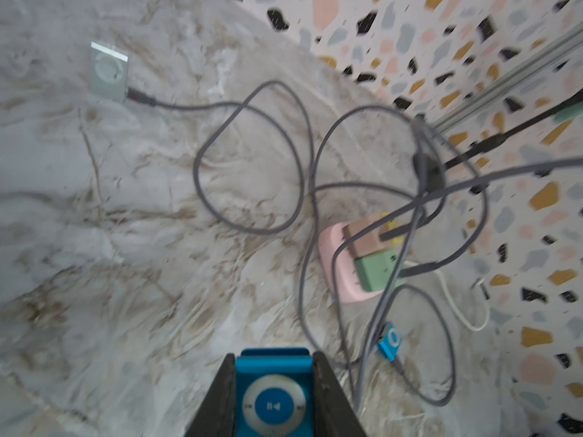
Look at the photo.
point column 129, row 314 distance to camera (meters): 0.19
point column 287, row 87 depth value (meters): 0.45
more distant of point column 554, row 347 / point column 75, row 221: point column 554, row 347
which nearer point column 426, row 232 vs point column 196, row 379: point column 196, row 379
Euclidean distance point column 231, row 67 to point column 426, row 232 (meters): 0.51
